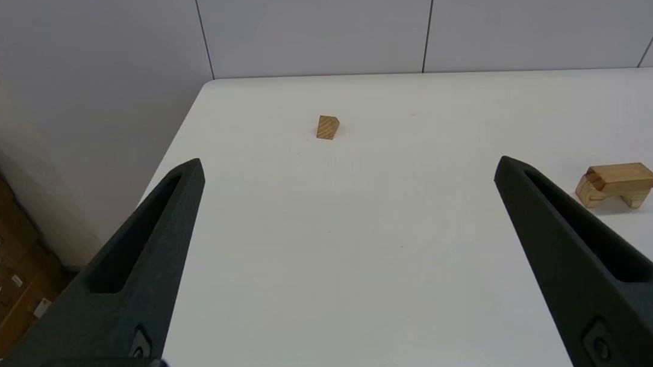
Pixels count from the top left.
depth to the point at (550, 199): 4.0 inches.
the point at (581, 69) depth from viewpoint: 28.8 inches.
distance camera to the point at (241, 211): 18.2 inches.
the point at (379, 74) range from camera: 29.0 inches.
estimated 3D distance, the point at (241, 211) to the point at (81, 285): 15.5 inches.
